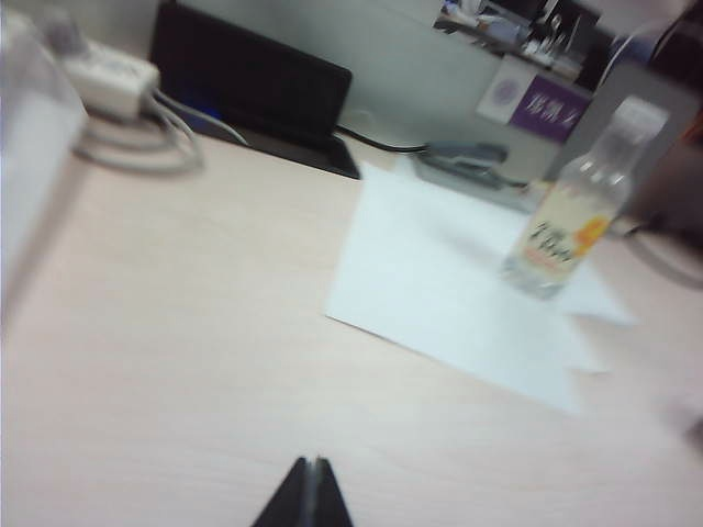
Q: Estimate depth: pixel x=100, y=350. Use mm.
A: 265 mm
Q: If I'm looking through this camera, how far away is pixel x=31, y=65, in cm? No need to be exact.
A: 39 cm
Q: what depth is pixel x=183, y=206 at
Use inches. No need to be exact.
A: 16 in
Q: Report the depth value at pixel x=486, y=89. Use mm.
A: 708 mm
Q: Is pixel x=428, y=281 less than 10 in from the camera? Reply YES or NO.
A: NO
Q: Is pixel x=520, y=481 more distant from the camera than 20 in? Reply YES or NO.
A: NO
